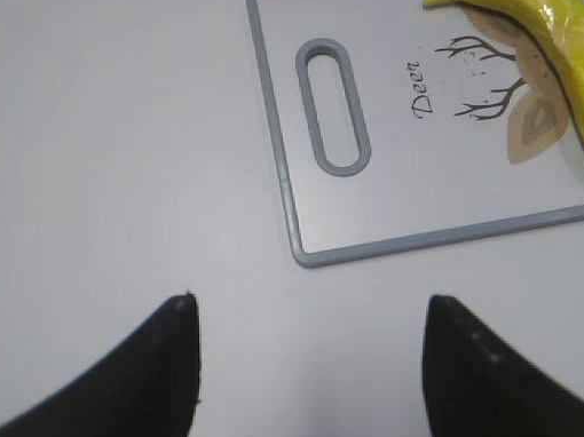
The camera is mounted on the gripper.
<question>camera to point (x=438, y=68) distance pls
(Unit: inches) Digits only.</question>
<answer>15.8</answer>
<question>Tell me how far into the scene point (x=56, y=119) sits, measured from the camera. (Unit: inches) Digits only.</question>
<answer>16.2</answer>
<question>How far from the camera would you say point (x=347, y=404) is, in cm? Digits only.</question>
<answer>35.2</answer>
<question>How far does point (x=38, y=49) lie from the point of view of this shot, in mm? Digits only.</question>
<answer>429</answer>
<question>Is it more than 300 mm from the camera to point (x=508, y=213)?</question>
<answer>Yes</answer>
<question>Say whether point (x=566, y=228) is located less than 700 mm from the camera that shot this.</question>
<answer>Yes</answer>
